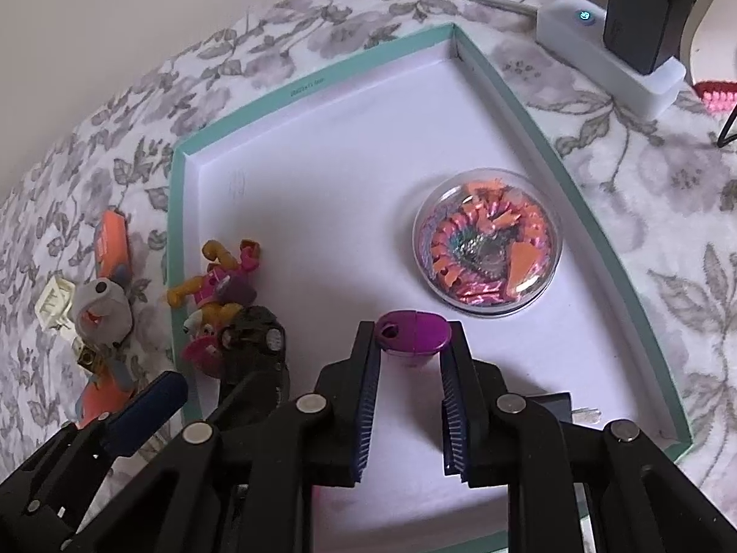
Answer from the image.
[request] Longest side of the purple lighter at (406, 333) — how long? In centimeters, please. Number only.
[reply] 2.4
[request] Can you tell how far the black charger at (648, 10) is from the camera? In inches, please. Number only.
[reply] 5.8
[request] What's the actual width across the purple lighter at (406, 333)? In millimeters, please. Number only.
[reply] 15
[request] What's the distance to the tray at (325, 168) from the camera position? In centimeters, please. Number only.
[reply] 23.6
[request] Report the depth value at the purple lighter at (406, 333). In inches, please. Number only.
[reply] 4.5
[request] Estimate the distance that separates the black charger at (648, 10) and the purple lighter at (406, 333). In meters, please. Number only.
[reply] 0.207
